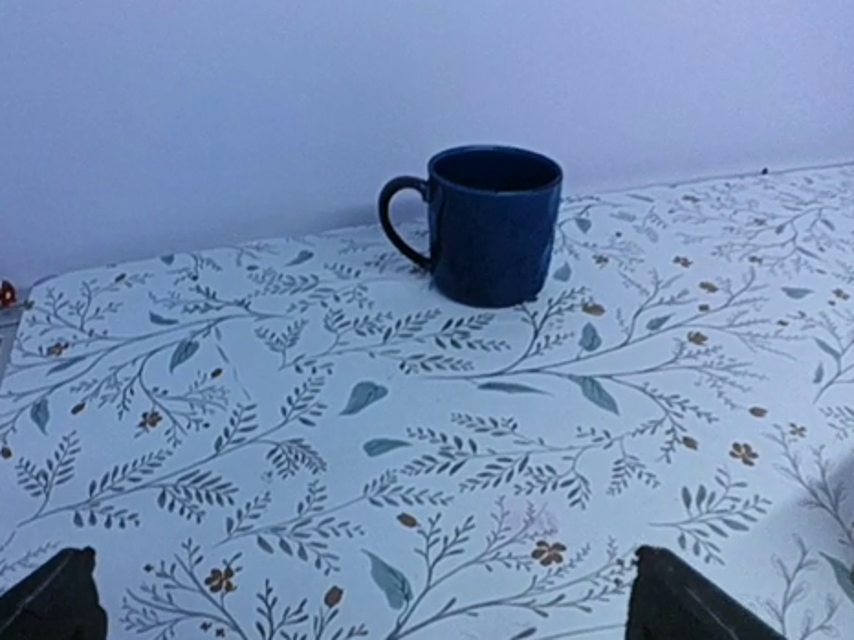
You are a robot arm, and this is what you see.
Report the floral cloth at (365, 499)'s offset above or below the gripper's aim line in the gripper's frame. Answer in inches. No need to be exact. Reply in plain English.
In the gripper's own frame, the vertical correction needed to align with the floral cloth at (365, 499) is 5 inches down.
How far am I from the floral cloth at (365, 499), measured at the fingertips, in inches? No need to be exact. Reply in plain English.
The distance from the fingertips to the floral cloth at (365, 499) is 7 inches.
